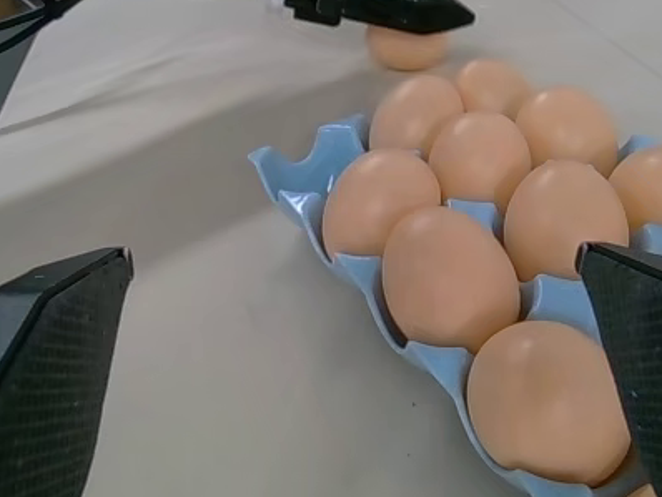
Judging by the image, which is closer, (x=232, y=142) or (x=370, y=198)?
(x=370, y=198)

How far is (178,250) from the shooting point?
0.953 feet

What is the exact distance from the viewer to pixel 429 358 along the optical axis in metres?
0.193

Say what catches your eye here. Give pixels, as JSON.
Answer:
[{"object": "carton", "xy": [310, 185]}]

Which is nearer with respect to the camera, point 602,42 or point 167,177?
point 167,177

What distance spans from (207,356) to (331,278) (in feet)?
0.202

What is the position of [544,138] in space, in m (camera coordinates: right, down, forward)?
(0.089, -0.046, 0.271)

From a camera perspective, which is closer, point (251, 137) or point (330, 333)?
point (330, 333)

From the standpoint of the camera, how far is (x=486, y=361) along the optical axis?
181 millimetres

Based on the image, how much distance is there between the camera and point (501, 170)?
0.815 ft

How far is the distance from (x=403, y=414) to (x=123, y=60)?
336mm

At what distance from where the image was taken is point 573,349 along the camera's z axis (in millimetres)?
174

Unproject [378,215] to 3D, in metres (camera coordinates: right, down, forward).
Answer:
(0.017, -0.012, 0.233)

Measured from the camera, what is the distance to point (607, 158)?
271 mm

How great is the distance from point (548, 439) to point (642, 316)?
8.9cm

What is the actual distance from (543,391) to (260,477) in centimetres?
9.2

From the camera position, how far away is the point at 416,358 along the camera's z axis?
0.198 m

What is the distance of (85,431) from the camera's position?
0.273 feet
